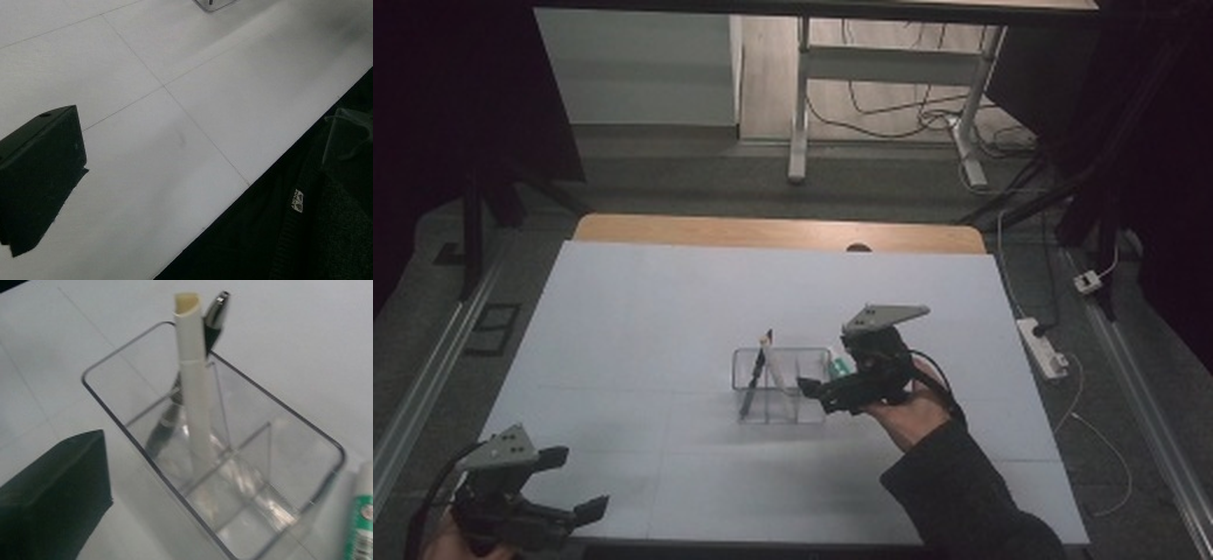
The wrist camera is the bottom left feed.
> camera to the glue stick located at column 365, row 536 distance pls
Report lengths in centimetres.
Somewhere near 16.6 cm.
> Which sits closer to the camera, the surface at column 201, row 332 or the surface at column 169, row 316, in this frame?
The surface at column 201, row 332 is closer to the camera.
> Work out how far the surface at column 171, row 550 is from the camera's viewpoint. Report lengths in centimetres.
Roughly 21.2 cm from the viewpoint.
